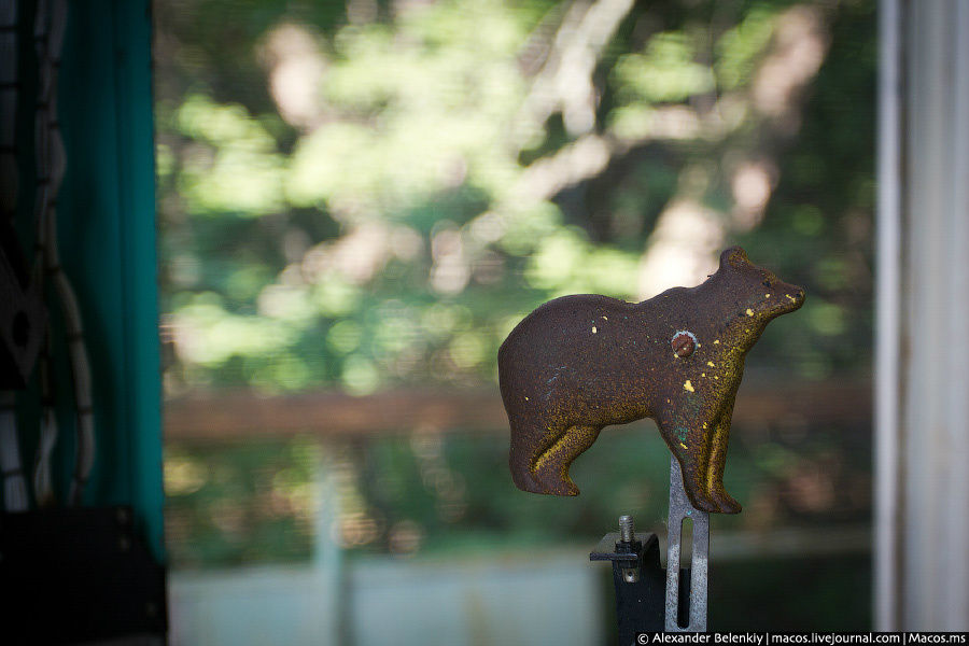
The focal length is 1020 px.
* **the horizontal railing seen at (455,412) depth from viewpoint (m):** 1.90
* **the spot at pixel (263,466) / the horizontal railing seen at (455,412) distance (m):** 0.36
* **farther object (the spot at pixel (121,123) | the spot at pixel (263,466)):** spot at pixel (263,466)
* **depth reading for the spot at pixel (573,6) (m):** 1.92
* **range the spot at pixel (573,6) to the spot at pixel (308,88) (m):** 0.52
